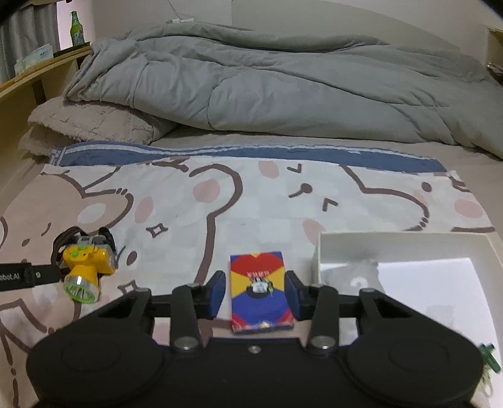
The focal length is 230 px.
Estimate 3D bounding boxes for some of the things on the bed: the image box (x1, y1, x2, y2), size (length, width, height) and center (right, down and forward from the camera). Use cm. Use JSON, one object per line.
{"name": "yellow headlamp", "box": [63, 235, 117, 303], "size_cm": [8.2, 7.3, 4.7], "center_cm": [-20.9, 8.0, 23.9]}

